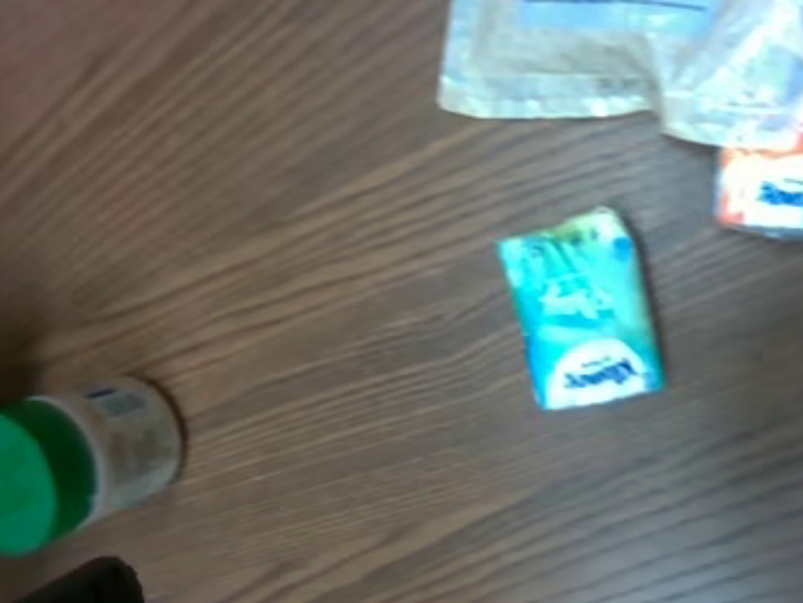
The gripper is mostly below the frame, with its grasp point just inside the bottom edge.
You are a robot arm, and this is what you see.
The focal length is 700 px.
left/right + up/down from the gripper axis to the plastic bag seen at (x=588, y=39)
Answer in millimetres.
To center the plastic bag seen at (x=588, y=39) on the tool axis, the gripper moves 39 mm right and 66 mm up.

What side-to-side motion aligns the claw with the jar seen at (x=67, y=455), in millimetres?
Around 188 mm left.

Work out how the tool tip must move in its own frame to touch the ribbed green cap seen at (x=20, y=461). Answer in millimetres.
Go 204 mm left, 104 mm down and 183 mm forward.

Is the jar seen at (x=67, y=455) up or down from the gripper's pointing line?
In the tool frame, the vertical direction toward the jar seen at (x=67, y=455) is down.

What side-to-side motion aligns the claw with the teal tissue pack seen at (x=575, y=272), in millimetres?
Around 35 mm right.

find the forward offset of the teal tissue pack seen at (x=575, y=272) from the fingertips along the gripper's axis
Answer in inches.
Looks like 7.2 in.

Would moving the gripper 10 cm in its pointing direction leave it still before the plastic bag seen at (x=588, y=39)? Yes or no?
Yes

